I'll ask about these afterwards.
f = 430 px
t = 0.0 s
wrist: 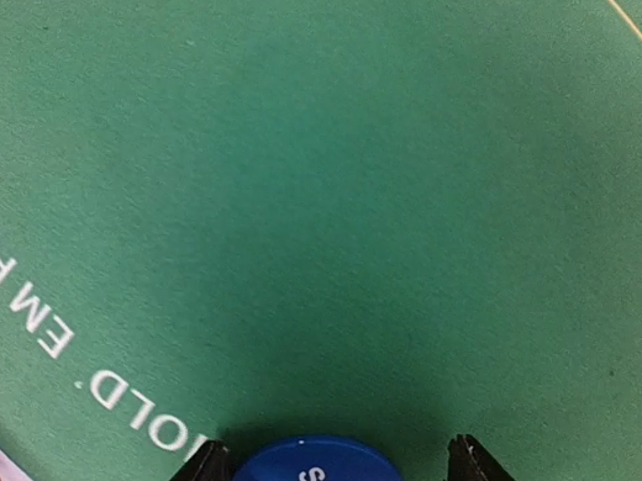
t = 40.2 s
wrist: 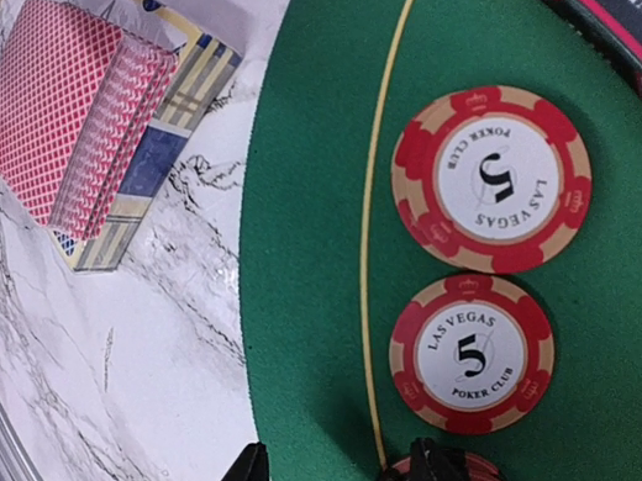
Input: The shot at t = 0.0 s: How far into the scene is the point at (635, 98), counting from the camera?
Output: The depth is 0.093 m.
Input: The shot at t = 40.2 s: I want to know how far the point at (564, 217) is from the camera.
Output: 0.076 m.
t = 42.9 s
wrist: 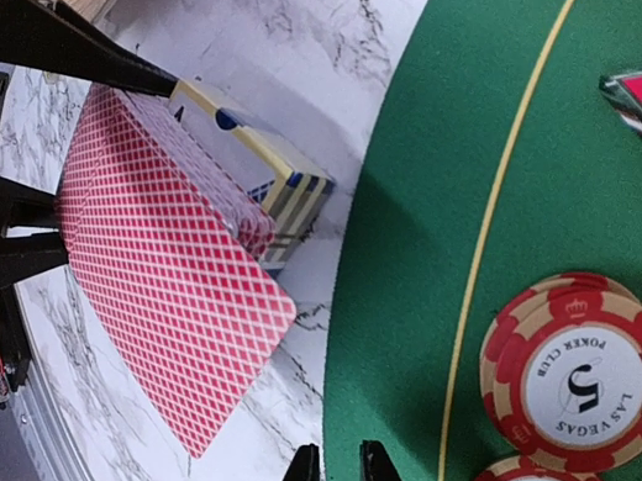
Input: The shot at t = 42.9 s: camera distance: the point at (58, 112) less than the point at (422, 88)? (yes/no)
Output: No
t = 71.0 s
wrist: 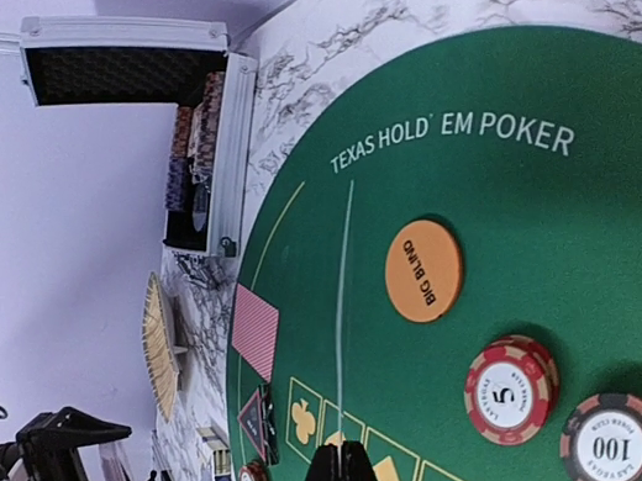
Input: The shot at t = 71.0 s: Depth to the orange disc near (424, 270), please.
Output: Maybe 0.197 m.
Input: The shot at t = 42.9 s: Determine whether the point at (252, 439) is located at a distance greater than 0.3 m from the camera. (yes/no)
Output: No
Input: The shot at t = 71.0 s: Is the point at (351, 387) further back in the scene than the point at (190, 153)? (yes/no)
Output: No
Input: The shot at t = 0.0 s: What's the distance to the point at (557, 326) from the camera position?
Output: I'd say 0.096 m.
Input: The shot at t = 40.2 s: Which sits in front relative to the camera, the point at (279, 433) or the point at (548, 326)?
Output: The point at (548, 326) is closest.
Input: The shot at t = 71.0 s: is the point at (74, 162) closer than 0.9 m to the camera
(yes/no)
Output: Yes
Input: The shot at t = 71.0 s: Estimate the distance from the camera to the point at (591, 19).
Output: Estimated at 0.131 m.
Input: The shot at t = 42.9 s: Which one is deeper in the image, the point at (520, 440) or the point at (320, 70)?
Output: The point at (320, 70) is more distant.
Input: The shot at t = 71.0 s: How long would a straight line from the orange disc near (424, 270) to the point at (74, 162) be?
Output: That's roughly 0.672 m.
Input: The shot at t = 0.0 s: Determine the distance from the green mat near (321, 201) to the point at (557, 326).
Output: ~0.068 m
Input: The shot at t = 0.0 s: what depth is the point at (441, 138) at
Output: Looks like 0.091 m.
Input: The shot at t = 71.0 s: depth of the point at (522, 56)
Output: Approximately 0.158 m.
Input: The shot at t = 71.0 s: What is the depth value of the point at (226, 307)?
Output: It's 0.429 m away.
